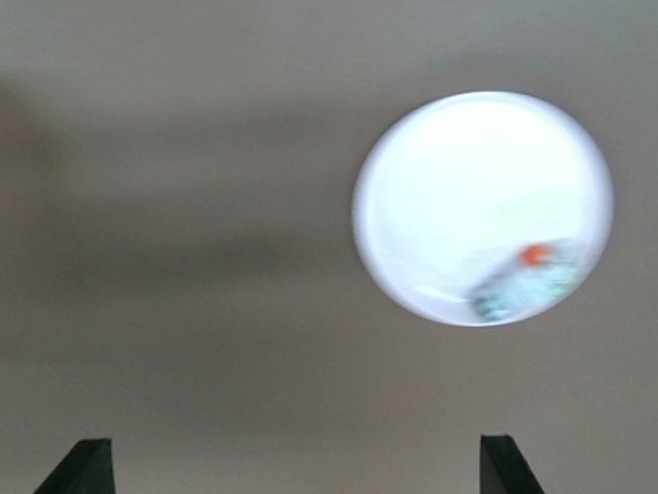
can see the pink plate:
true
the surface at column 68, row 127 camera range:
0.50 metres
